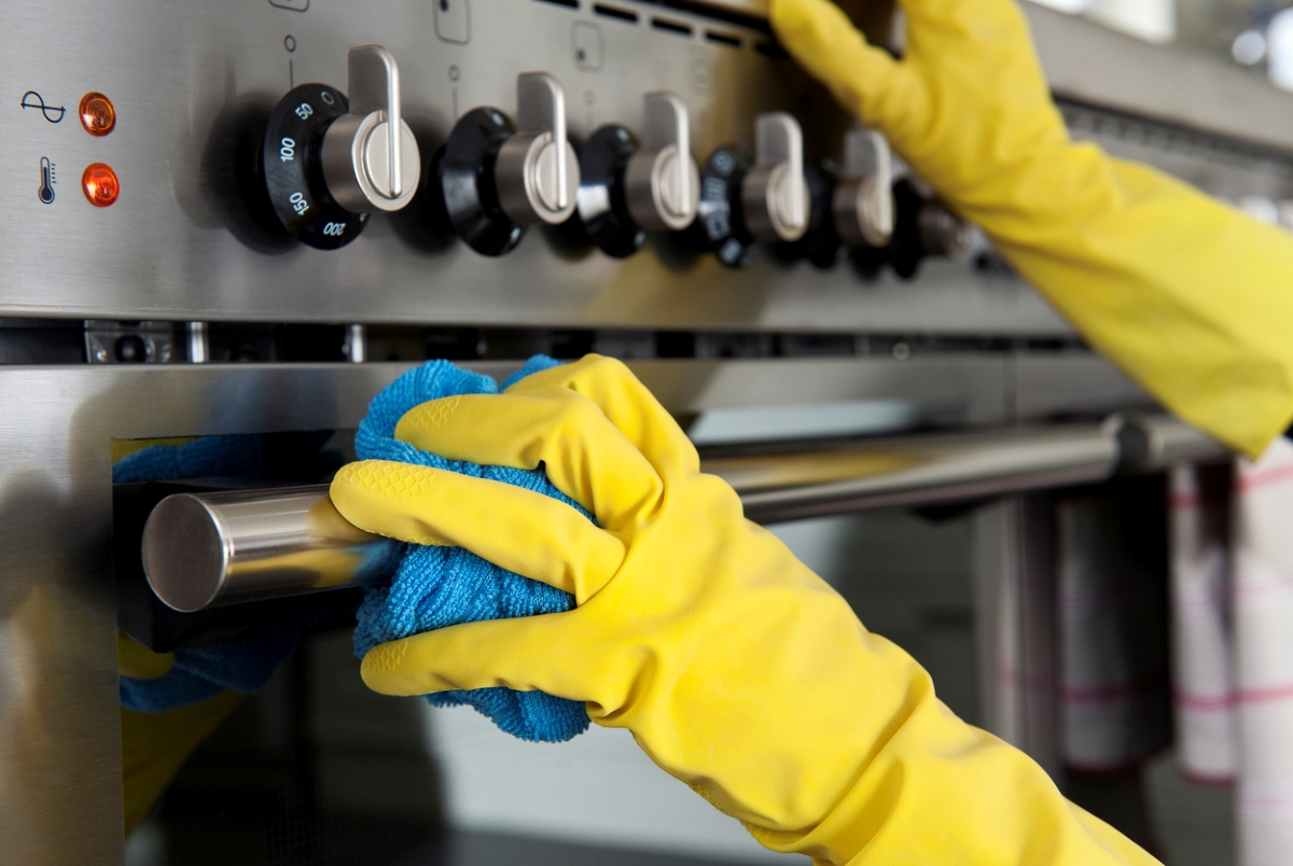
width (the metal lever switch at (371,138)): 2.8 cm
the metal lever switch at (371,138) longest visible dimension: 5.1 cm
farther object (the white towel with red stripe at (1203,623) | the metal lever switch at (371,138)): The white towel with red stripe
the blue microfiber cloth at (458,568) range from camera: 47.4 cm
